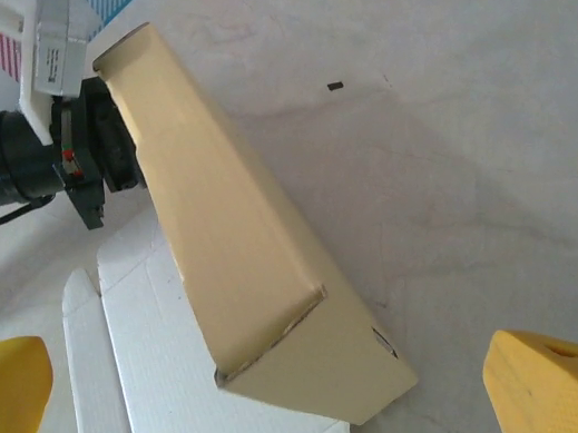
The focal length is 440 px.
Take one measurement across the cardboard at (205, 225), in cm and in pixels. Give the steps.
Physical size ≈ 19.8 cm
Endpoints: (111, 95), (347, 421)
Size in the image = √((347 − 111)² + (421 − 95)²) = 402 px
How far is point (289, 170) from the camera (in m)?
0.36
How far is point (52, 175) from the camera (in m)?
0.27
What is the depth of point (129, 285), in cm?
37.3
